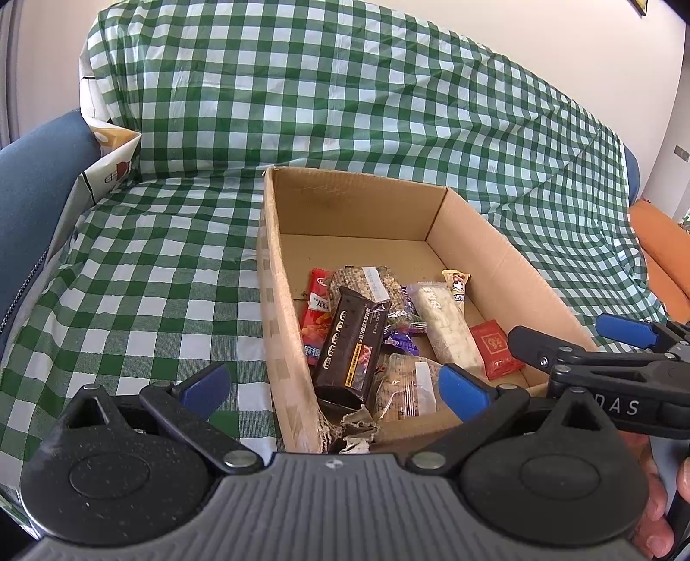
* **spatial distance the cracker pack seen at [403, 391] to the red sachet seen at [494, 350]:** 0.162 metres
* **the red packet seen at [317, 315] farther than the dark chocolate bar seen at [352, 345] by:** 0.053 metres
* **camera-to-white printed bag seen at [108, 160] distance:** 0.389 metres
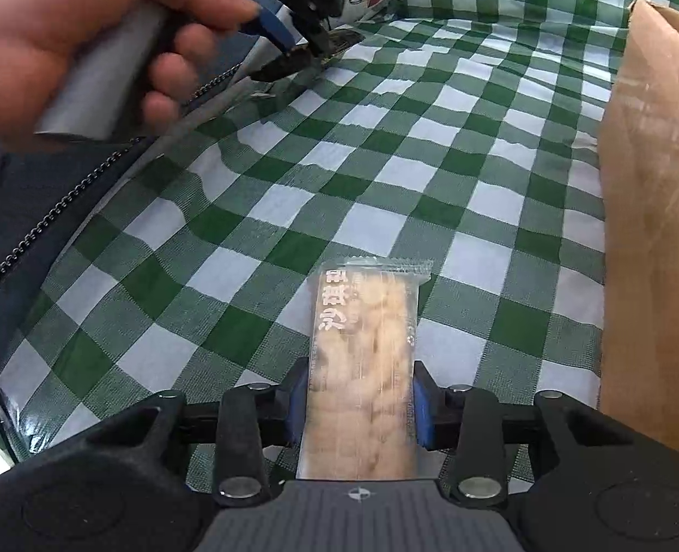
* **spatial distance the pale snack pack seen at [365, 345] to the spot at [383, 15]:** 0.512 metres
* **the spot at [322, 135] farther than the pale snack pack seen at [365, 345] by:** 0.165 metres
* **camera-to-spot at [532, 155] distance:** 0.266 metres
